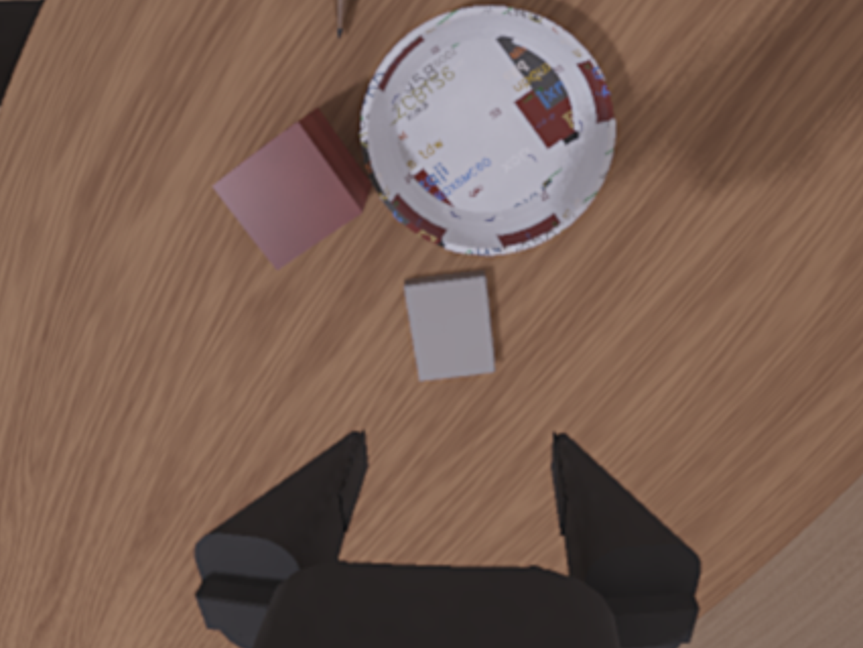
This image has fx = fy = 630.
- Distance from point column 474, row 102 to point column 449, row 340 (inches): 4.7
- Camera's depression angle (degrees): 63
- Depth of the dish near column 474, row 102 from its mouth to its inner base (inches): 0.8
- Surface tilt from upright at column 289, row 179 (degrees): 90
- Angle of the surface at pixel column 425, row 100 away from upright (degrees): 90
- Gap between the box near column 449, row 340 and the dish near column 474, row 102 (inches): 0.9
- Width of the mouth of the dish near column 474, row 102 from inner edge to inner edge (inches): 4.1
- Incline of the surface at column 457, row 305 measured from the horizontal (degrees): 0
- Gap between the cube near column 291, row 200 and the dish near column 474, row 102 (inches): 0.2
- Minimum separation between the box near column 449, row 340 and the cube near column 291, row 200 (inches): 1.9
